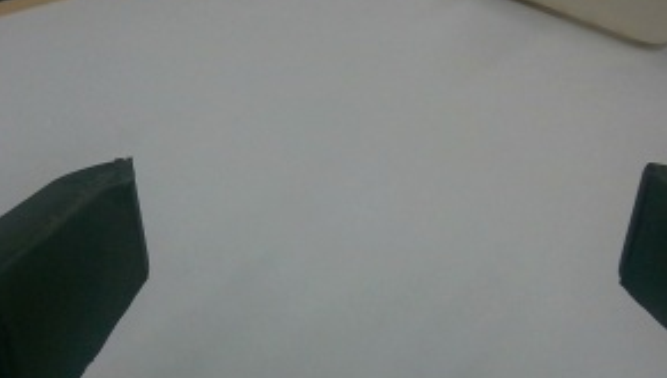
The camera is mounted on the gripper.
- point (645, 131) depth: 30.4 centimetres
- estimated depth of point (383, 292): 20.5 centimetres
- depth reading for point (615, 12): 38.7 centimetres
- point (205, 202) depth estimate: 24.0 centimetres
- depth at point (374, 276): 21.1 centimetres
